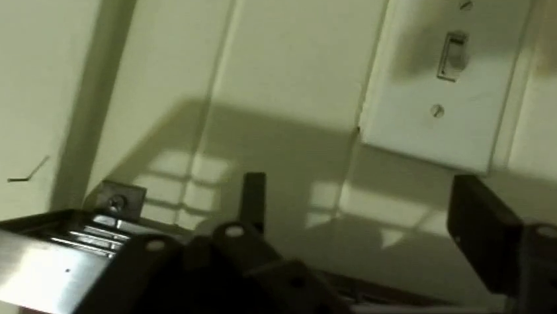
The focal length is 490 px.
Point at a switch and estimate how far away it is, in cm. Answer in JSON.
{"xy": [450, 55], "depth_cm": 26.3}
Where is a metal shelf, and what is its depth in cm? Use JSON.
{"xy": [28, 268], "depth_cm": 17.5}
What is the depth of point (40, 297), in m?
0.176
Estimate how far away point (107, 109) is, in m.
0.270
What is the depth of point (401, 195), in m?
0.264
